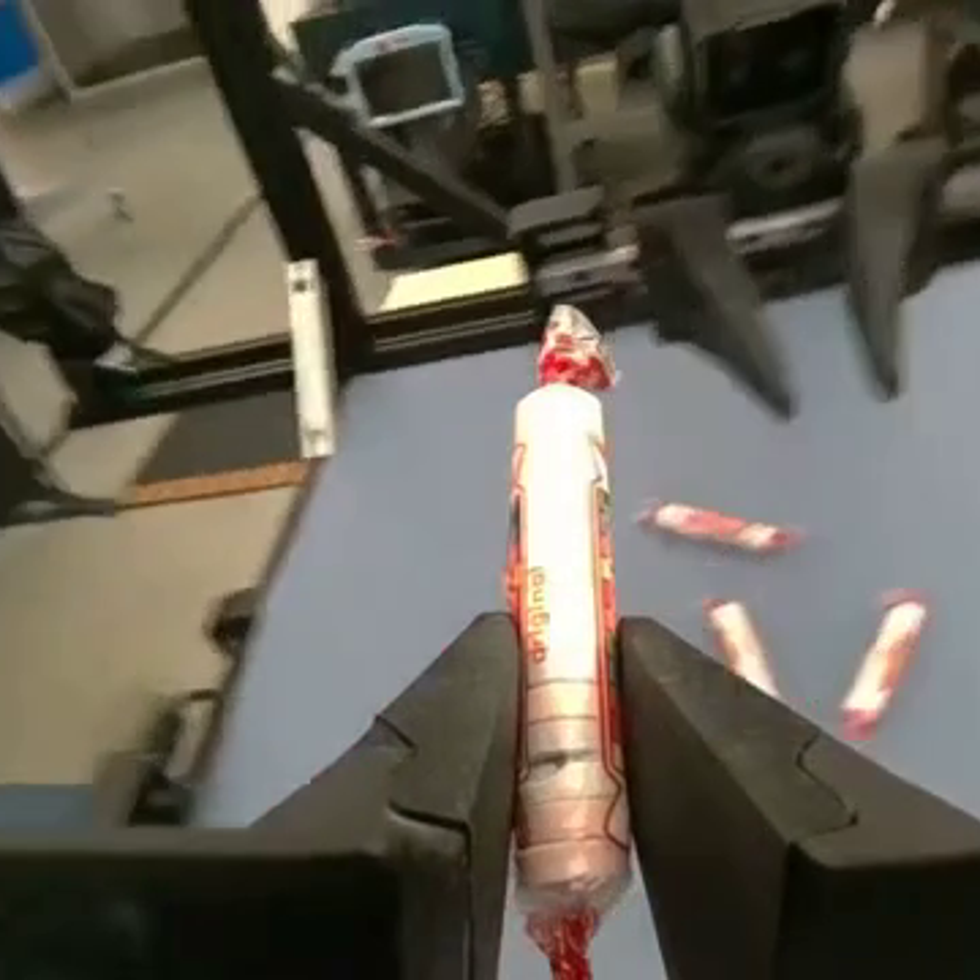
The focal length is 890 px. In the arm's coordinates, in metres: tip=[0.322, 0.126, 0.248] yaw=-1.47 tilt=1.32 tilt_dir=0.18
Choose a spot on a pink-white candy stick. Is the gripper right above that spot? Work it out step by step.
Pink-white candy stick: at (562, 611)
Where the gripper would land: (576, 642)
Gap right in the picture ≈ 0.000 m
Gap up in the picture ≈ -0.001 m
Picture right, in the arm's axes = (cos(yaw), sin(yaw)) = (cos(-1.47), sin(-1.47)) = (0.101, -0.995)
Picture up, in the arm's axes = (-sin(yaw), cos(yaw)) = (0.995, 0.101)
Move = gap right * picture right + gap up * picture up = 0.000 * (0.101, -0.995) + (-0.001) * (0.995, 0.101) = (-0.001, 0.000) m
Goal = tip + move = (0.322, 0.126) + (-0.001, 0.000) = (0.321, 0.126) m
Distance to move = sqrt((-0.001)^2 + 0.000^2) = 0.001 m
Lined up (within 0.02 m)? 0.001 < 0.02, so yes
